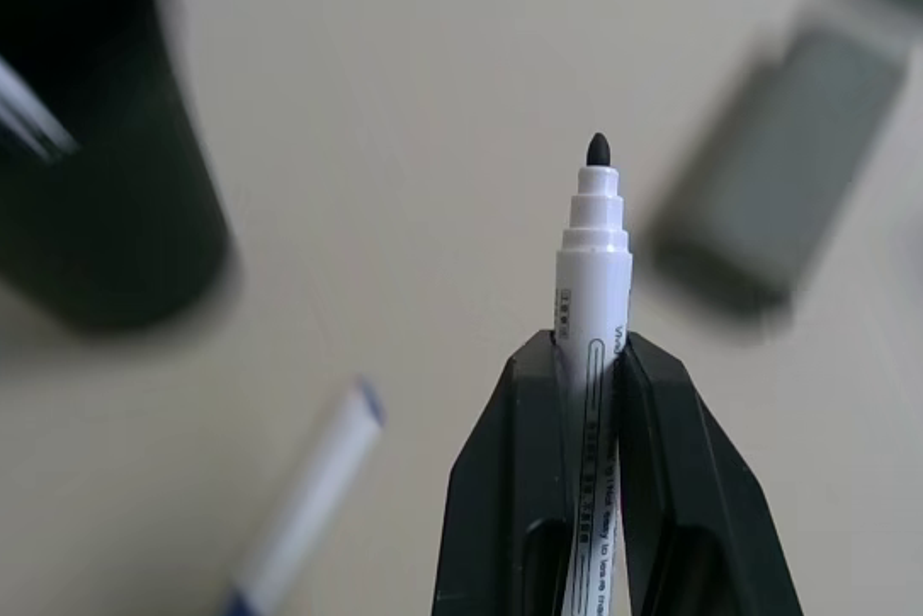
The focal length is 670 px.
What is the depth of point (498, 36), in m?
0.308
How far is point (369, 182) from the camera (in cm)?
26.8
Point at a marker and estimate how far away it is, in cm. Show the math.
Pixel: (274, 564)
Edge pixels: (252, 551), (295, 578)
Span in the image = √((295 − 252)² + (578 − 551)²) = 51 px
Real span ≈ 1.6 cm
Depth = focal length × real span ÷ span in the image = 670 × 1.6 ÷ 51 = 21.0 cm
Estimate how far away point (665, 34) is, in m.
0.325
